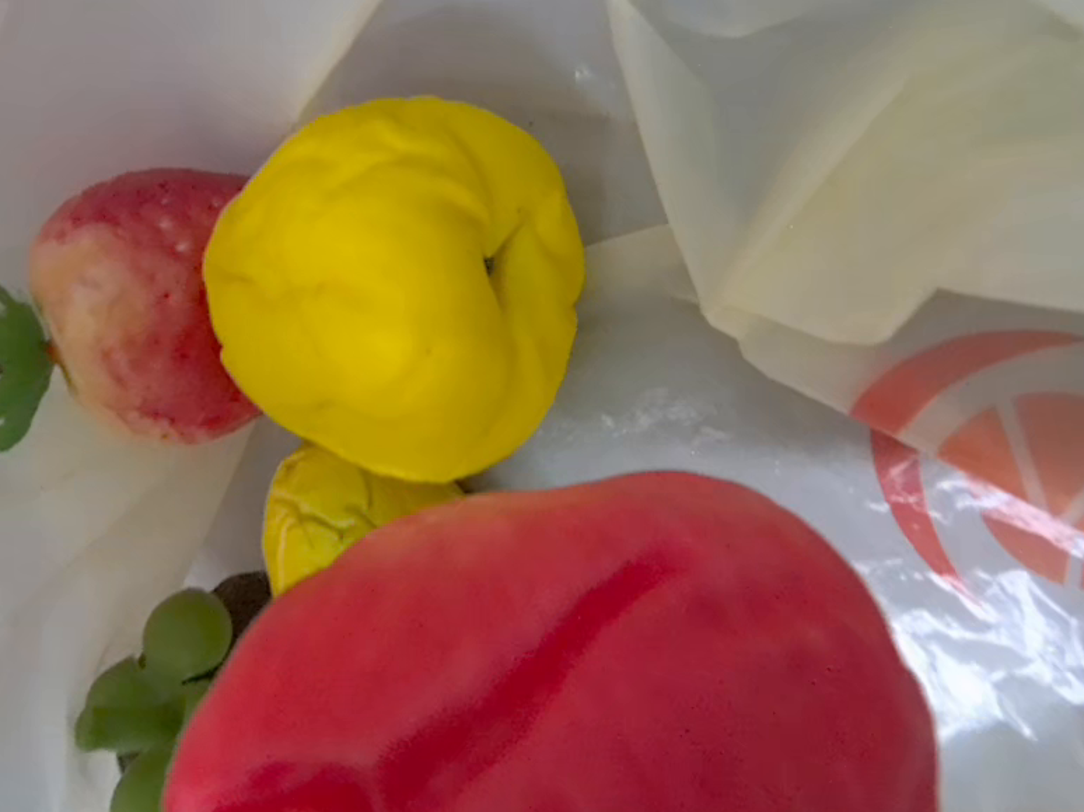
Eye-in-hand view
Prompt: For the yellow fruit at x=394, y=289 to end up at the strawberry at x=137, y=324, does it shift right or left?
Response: Left.

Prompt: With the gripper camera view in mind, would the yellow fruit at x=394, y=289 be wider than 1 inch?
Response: Yes.

